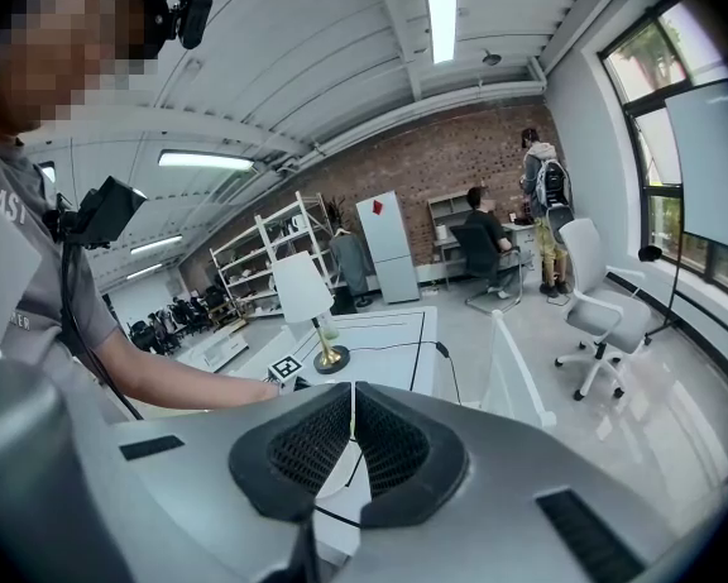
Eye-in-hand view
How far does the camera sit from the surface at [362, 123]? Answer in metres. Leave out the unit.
2.53
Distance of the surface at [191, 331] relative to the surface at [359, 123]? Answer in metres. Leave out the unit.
7.18
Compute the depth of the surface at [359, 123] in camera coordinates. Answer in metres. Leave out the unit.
2.51
